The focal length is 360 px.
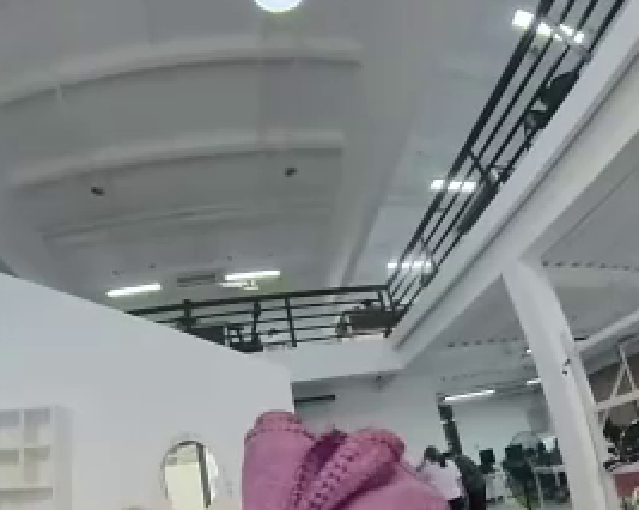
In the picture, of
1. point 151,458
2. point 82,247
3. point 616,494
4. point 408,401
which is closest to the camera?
point 616,494

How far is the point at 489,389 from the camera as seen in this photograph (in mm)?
5844

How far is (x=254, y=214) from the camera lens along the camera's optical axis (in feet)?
24.034

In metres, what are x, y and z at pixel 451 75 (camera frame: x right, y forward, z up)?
(2.028, 5.698, 2.883)

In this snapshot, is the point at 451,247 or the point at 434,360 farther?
the point at 434,360

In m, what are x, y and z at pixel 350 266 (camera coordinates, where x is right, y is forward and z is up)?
(0.649, 7.699, -0.235)

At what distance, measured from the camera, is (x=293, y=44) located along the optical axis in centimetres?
509.1

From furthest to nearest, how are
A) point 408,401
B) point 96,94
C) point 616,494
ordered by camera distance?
point 408,401, point 96,94, point 616,494

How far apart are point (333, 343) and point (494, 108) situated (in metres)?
3.320

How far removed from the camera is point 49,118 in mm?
4740

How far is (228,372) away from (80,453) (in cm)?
141.0

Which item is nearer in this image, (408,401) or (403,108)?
(403,108)

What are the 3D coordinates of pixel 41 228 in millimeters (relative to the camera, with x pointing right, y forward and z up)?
(-5258, 6084, 848)

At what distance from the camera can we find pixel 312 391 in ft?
17.056

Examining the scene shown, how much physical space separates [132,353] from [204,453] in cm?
107.6

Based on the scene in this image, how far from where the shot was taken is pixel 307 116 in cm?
601.2

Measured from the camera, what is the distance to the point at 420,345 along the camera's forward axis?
14.304 ft

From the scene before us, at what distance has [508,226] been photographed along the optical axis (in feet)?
9.219

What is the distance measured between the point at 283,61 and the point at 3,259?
577.6cm

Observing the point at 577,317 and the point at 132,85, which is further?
the point at 132,85

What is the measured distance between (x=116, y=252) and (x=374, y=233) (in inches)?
223.07

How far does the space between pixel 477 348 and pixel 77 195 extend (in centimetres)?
714.1

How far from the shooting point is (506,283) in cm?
285.4
